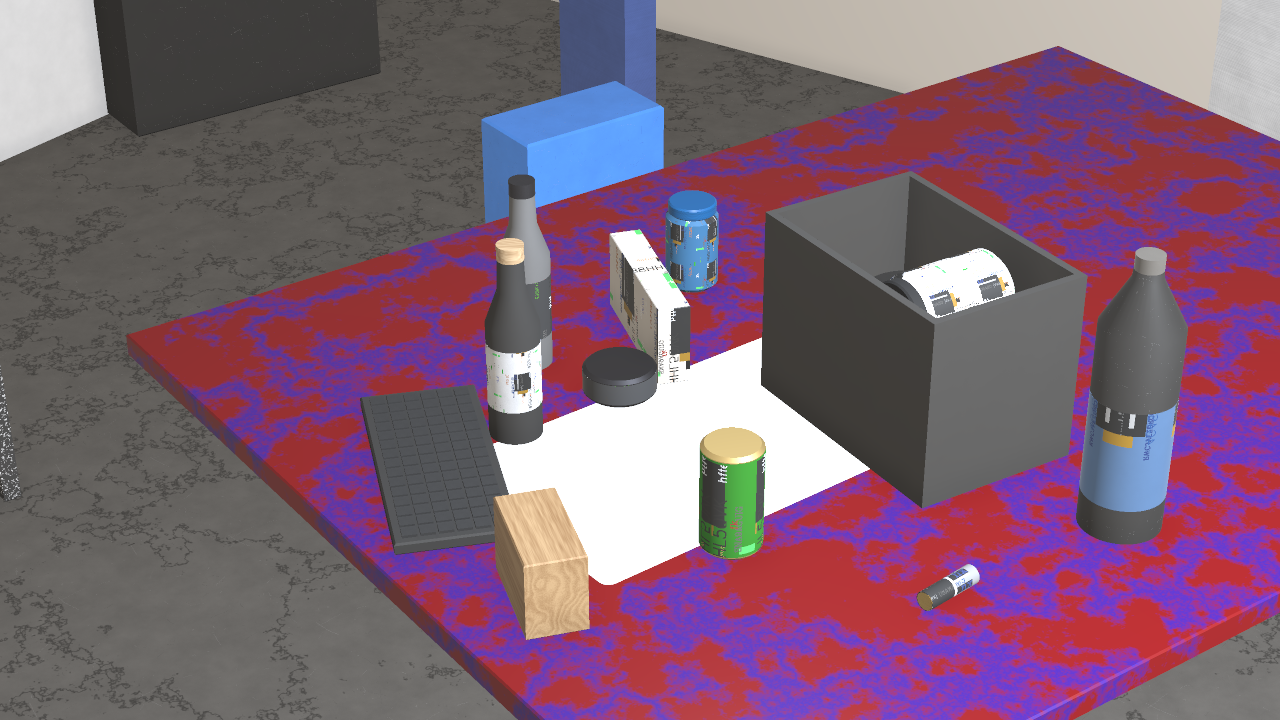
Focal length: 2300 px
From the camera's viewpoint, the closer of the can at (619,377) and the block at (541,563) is the block.
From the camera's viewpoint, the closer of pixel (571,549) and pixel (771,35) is pixel (571,549).
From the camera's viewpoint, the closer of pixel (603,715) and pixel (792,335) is pixel (603,715).
